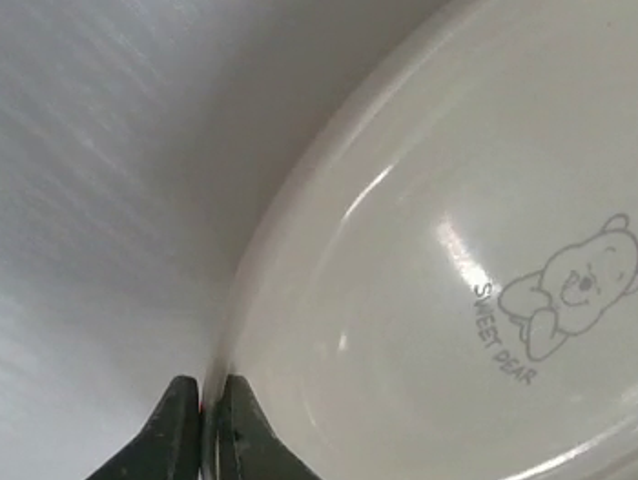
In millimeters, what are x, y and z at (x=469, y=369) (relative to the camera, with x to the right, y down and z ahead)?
(38, 33, 187)

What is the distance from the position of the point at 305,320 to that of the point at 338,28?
0.204 ft

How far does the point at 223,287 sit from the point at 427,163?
0.052 meters

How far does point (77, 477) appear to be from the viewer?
0.588 feet

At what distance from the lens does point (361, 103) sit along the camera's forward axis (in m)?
0.146

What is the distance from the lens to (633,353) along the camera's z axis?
20.4cm

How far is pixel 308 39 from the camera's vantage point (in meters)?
0.138

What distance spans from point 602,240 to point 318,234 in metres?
0.072

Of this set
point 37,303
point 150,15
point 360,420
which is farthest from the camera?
point 360,420

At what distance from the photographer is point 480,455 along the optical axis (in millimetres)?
205

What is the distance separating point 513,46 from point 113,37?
0.077 meters

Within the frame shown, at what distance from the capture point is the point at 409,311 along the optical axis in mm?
171

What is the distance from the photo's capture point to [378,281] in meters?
0.165

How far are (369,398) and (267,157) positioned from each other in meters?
0.068

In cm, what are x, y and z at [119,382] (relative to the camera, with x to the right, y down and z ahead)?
(-4.8, 3.4, 16.7)

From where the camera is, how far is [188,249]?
0.154m

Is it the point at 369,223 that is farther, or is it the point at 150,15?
the point at 369,223

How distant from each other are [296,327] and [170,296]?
0.029 metres

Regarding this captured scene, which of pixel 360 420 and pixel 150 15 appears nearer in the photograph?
pixel 150 15

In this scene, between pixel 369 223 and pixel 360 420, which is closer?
pixel 369 223

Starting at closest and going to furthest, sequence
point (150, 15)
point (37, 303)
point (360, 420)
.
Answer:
point (150, 15), point (37, 303), point (360, 420)

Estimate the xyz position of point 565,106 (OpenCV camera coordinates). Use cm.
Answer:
(5.1, -2.7, 15.8)

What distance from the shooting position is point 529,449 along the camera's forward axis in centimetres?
21.1
